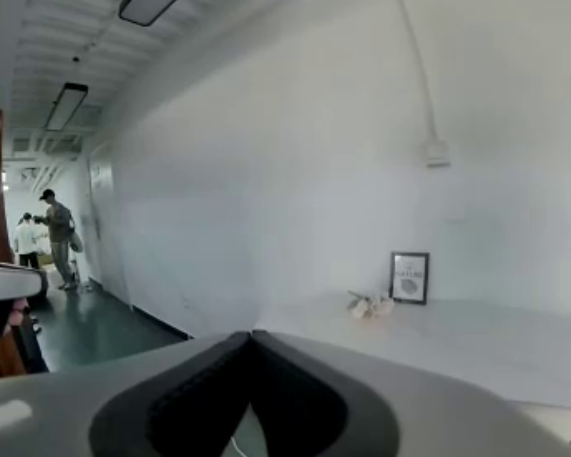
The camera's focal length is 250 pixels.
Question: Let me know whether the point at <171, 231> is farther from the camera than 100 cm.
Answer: Yes.

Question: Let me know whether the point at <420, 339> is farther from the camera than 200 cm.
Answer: No.

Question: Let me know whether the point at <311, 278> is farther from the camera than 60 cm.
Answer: Yes.

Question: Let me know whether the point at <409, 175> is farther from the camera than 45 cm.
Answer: Yes.

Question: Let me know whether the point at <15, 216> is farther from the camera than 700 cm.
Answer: No.

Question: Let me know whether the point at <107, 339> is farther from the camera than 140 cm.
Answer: Yes.

